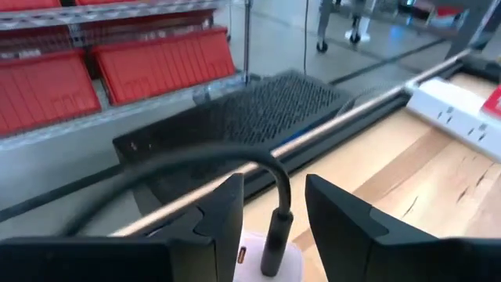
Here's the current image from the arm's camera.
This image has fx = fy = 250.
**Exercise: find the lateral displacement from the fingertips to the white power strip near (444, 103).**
I need to move sideways to line up with the white power strip near (444, 103), and the move is 24.4 centimeters to the right.

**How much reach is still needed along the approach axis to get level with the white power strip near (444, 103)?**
The gripper's remaining advance to be level with the white power strip near (444, 103) is 23.7 centimeters.

